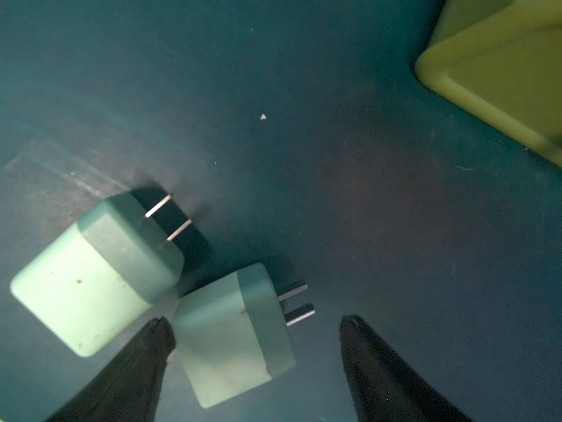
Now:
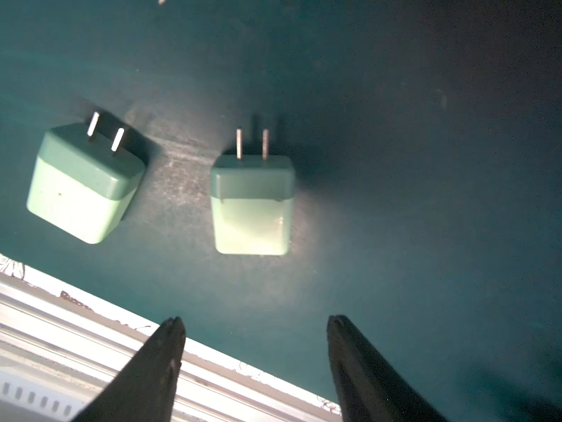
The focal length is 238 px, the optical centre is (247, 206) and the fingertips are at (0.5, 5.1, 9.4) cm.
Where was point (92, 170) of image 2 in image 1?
[142, 262]
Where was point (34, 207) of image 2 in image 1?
[22, 289]
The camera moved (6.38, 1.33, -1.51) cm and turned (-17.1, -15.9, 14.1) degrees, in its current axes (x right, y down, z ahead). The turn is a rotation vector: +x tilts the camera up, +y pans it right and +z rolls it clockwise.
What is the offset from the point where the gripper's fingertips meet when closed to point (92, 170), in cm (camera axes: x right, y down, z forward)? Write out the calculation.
In image 1: (142, 262)
Lens distortion: small
With the camera's turn undone = (142, 262) rotated by (17.1, 15.9, -14.1) degrees = (222, 203)
Parallax in x = 222 - 92 = 130 px
Pixels from centre = 222 - 247 = -25 px
Depth = (focal length × move right - pixels from centre × move ahead) / parallax = (238 × 6.38 - (-25) × (-1.51)) / 130 = (1518.44 - 37.75) / 130 = 1480.69 / 130 = 11.4 cm
Right of the camera = (x - centre x) × depth / focal length = (92 - 247) × 11.4 / 238 = -7.4 cm
Down from the camera = (y - centre y) × depth / focal length = (170 - 206) × 11.4 / 238 = -1.7 cm
Offset = (right, down, depth) - fingertips = (-7.4, -1.7, 11.4) - (0.5, 5.1, 9.4) = (-7.9, -6.8, 2.0) cm
Between the fingers? no
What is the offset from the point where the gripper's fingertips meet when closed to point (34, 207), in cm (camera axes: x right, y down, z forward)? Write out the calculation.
In image 1: (22, 289)
Lens distortion: small
With the camera's turn undone = (22, 289) rotated by (17.1, 15.9, -14.1) degrees = (145, 241)
Parallax in x = 145 - 34 = 111 px
Pixels from centre = 145 - 247 = -102 px
Depth = (focal length × move right - pixels from centre × move ahead) / parallax = (238 × 6.38 - (-102) × (-1.51)) / 111 = (1518.44 - 154.02) / 111 = 1364.42 / 111 = 12.3 cm
Right of the camera = (x - centre x) × depth / focal length = (34 - 247) × 12.3 / 238 = -11.0 cm
Down from the camera = (y - centre y) × depth / focal length = (207 - 206) × 12.3 / 238 = 0.1 cm
Offset = (right, down, depth) - fingertips = (-11.0, 0.1, 12.3) - (0.5, 5.1, 9.4) = (-11.5, -5.0, 2.9) cm
Between the fingers? no
